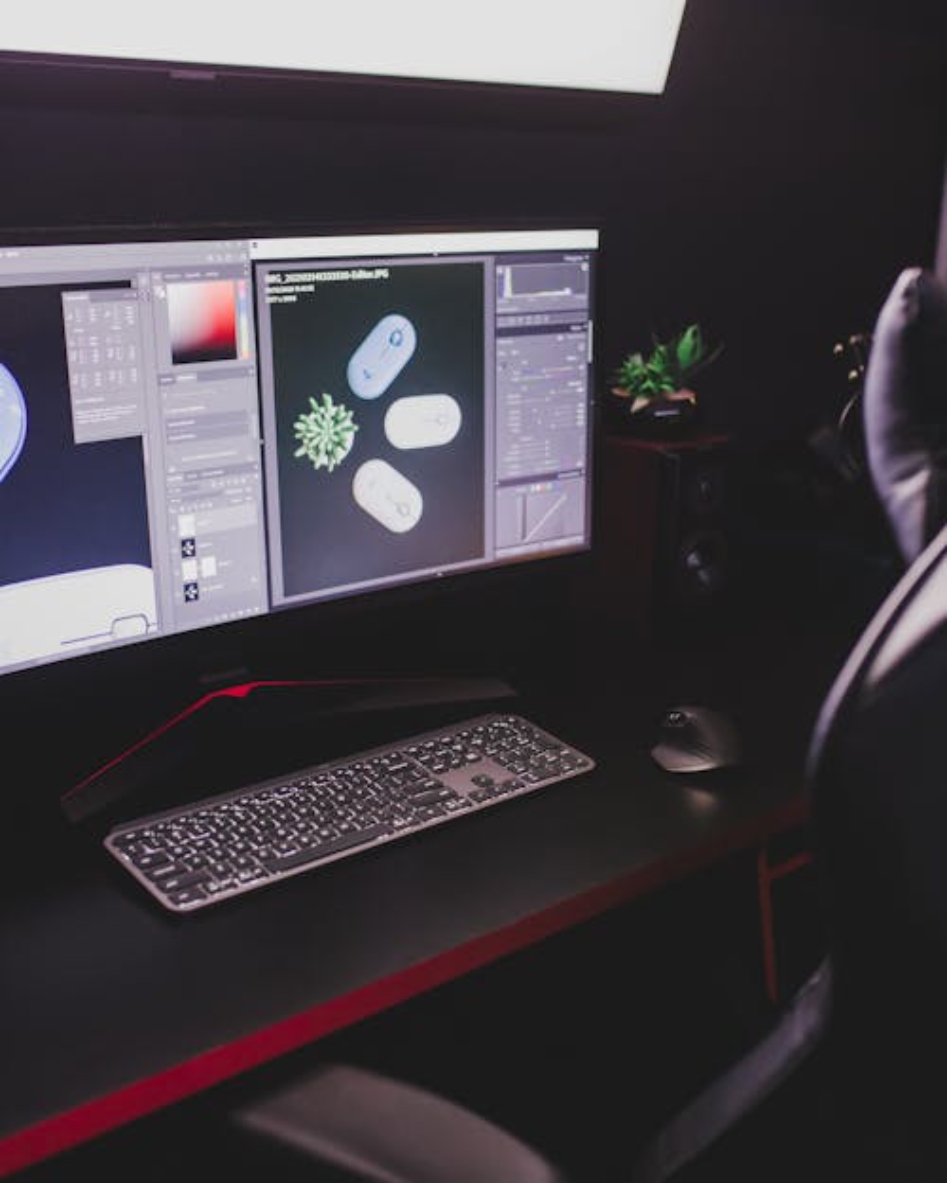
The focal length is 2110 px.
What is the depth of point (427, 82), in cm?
218.3
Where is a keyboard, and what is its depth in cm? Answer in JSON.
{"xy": [336, 809], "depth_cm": 185.2}
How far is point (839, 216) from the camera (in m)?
2.817
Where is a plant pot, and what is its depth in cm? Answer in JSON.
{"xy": [656, 413], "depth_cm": 235.8}
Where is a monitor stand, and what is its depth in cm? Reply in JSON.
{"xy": [269, 735], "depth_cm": 201.7}
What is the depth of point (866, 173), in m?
2.836
